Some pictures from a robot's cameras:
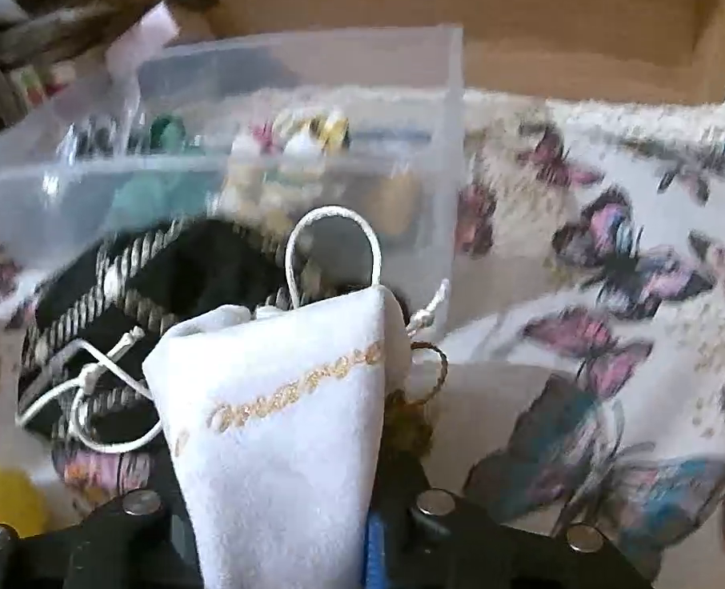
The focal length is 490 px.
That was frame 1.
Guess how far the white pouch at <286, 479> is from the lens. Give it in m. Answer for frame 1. 0.08
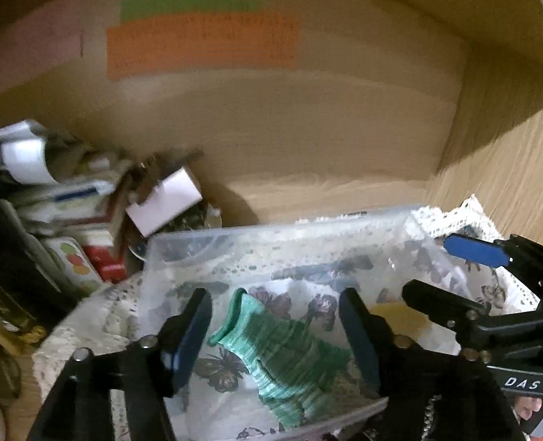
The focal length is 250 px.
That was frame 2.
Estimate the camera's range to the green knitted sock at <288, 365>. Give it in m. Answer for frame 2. 0.15
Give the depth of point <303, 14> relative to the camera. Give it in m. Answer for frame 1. 0.37
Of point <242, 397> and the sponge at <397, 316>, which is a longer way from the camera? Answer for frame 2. sponge at <397, 316>
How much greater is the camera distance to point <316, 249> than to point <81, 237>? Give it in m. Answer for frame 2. 0.12
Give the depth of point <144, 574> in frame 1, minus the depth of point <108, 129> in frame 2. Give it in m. -0.15
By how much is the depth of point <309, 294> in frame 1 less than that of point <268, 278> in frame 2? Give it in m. 0.09
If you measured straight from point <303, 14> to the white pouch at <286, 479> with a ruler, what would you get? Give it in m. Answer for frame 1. 0.40
